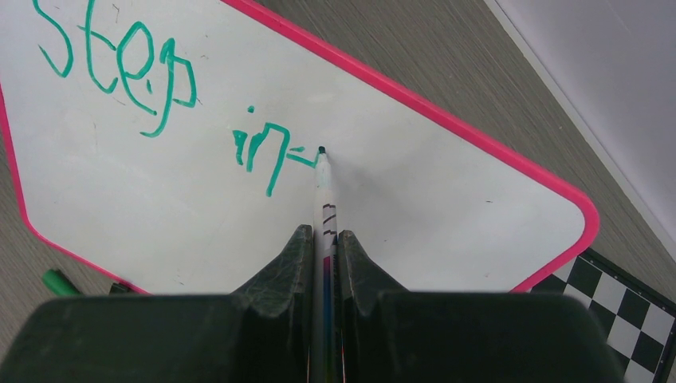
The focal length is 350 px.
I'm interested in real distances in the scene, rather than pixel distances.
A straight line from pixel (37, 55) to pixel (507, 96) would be 18.3 in long.
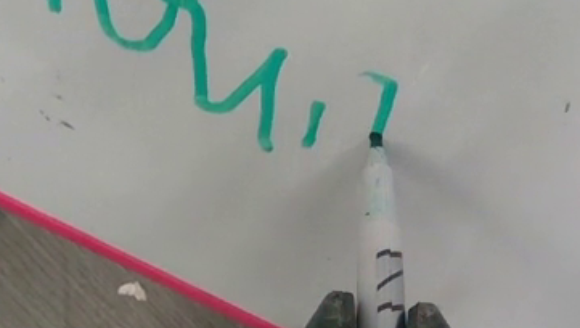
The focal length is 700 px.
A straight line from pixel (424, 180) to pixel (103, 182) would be 3.9 in long.
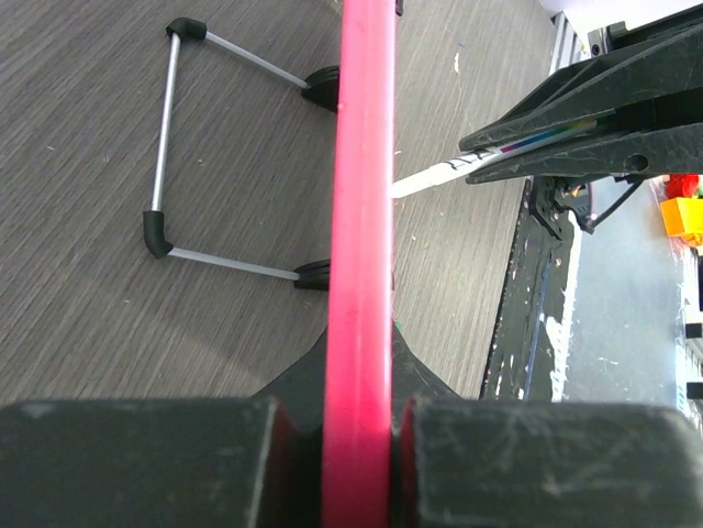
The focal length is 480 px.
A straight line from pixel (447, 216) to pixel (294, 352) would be 8.3 in long.
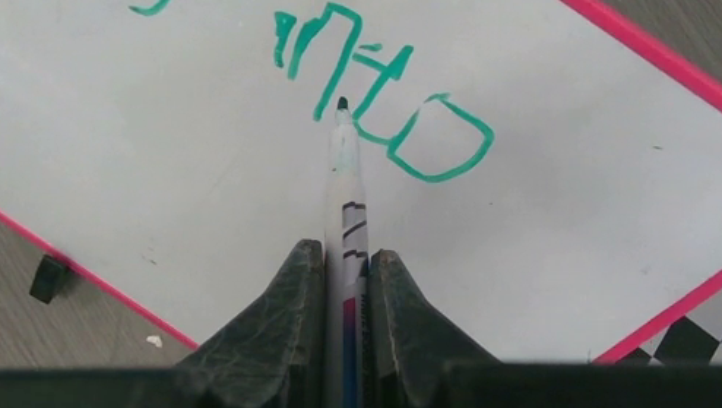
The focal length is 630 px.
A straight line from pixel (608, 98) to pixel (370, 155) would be 3.7 in long.
